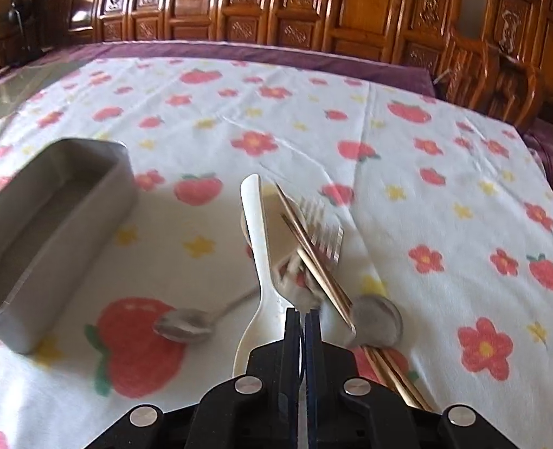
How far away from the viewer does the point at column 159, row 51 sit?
I'd estimate 1093 mm.
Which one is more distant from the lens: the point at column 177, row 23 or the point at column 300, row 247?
The point at column 177, row 23, by depth.
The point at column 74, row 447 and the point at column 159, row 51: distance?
approx 1277 mm
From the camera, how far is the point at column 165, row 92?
Looks like 514 mm.
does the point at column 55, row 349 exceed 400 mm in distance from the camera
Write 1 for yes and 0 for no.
0
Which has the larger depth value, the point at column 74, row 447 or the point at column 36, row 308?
The point at column 36, row 308 lies farther out.
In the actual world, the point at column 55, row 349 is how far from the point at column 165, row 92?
It comes to 446 mm.
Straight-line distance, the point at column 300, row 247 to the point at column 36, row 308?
My estimate is 212 mm.
